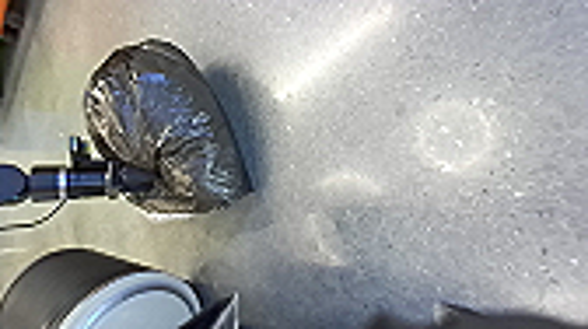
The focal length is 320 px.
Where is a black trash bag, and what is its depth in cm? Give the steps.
Pixel: (159, 131)
Edge pixels: (119, 49), (200, 212)
Size in the image = √((200 - 119)² + (212 - 49)²) = 182 px
Physical size ≈ 30.0 cm
Depth = focal length × physical size / size in the image = 320 × 30.0 / 182 = 52.7 cm
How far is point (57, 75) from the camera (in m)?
1.263
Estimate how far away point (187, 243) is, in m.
0.728
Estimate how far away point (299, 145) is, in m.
0.523
